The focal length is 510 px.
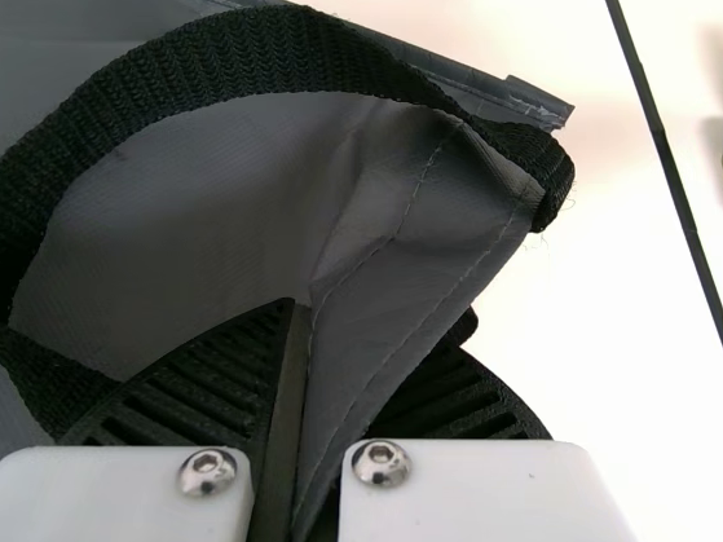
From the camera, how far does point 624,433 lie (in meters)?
0.414

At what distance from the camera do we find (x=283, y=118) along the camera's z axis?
284 mm

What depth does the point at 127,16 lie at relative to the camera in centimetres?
31.8

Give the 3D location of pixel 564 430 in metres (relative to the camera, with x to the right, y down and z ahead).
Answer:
(0.161, 0.126, 0.398)

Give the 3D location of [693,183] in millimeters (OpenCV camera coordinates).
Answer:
(328, -87, 494)

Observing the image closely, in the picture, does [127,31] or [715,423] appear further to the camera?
[715,423]

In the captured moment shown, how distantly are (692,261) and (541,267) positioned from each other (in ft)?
0.566

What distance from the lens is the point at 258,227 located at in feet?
0.876

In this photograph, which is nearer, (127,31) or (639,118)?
(127,31)

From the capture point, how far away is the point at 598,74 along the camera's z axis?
0.479m

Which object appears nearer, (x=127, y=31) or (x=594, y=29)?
(x=127, y=31)

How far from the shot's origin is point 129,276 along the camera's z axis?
0.241 m

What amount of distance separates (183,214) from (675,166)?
1.536ft

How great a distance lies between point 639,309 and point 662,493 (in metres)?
0.152

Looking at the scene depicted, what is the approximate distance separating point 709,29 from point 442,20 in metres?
0.331

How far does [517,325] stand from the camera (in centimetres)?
40.2

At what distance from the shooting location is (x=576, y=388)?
1.339 ft

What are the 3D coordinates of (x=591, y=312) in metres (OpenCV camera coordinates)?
(0.195, 0.035, 0.427)

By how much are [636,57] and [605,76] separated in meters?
0.051

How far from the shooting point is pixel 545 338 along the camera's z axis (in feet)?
1.338

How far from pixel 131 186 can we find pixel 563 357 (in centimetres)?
34.0
